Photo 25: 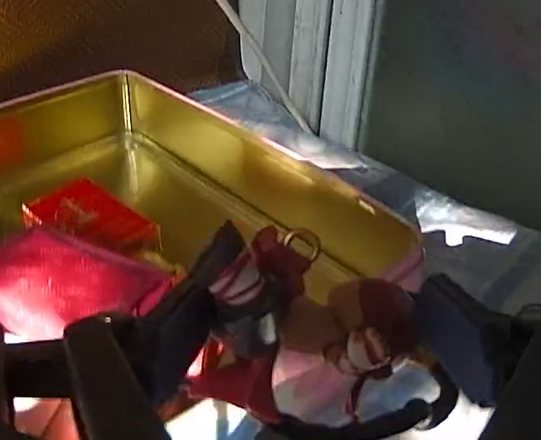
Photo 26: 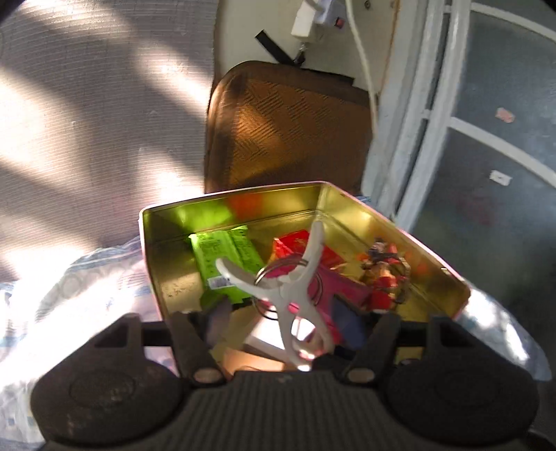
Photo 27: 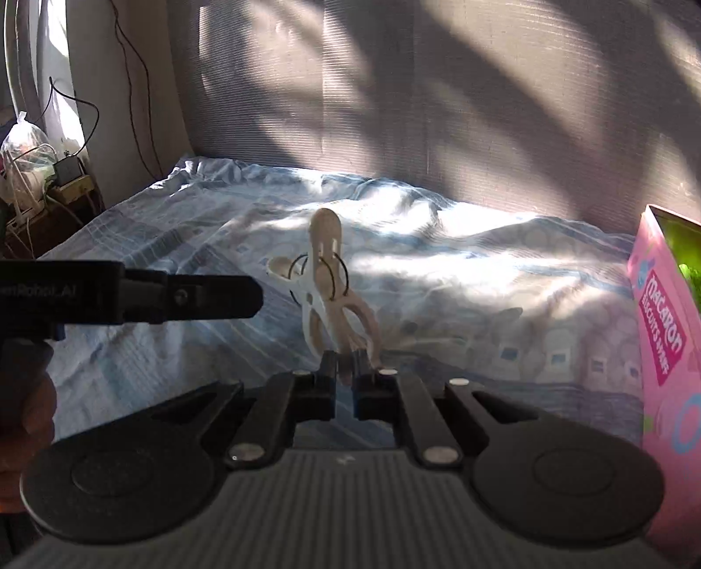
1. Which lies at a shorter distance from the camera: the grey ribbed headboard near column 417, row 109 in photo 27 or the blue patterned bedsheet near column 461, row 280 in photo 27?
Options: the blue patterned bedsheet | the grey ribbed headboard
the blue patterned bedsheet
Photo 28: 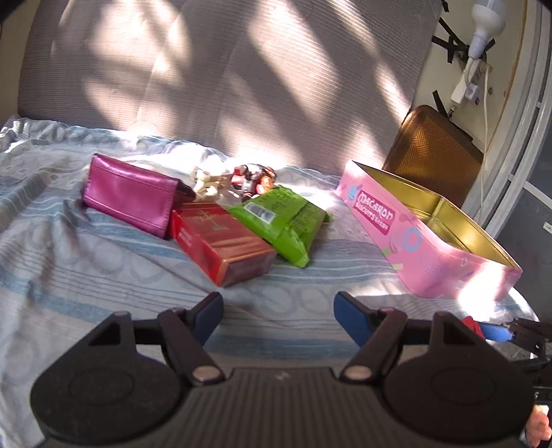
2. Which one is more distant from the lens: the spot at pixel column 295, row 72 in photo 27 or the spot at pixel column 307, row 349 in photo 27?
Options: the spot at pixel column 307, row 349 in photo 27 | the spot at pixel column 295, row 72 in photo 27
the spot at pixel column 295, row 72 in photo 27
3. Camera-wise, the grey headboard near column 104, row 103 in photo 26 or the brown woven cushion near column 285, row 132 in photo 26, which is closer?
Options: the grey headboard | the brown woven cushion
the grey headboard
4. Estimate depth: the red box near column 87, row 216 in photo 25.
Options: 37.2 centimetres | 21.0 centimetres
37.2 centimetres
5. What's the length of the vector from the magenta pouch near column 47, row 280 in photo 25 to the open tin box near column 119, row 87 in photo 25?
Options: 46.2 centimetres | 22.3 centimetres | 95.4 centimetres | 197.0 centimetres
22.3 centimetres
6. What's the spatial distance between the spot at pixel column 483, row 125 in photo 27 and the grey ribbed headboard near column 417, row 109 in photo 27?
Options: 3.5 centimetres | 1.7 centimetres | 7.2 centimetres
7.2 centimetres
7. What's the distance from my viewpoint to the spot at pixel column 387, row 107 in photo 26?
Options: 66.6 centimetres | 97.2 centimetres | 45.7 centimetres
45.7 centimetres
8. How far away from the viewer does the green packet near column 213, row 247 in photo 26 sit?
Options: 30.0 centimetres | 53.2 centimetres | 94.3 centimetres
30.0 centimetres
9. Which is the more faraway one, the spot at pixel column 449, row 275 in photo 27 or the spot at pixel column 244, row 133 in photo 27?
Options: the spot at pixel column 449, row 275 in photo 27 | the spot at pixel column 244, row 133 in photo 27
the spot at pixel column 244, row 133 in photo 27
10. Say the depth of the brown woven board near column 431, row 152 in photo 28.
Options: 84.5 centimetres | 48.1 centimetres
48.1 centimetres
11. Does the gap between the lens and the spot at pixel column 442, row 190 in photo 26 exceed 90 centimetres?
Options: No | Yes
No
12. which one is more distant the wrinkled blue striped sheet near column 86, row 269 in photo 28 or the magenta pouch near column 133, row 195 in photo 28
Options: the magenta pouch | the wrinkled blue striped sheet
the magenta pouch
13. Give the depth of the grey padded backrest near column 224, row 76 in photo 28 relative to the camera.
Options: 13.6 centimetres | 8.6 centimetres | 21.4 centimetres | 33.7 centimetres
33.7 centimetres
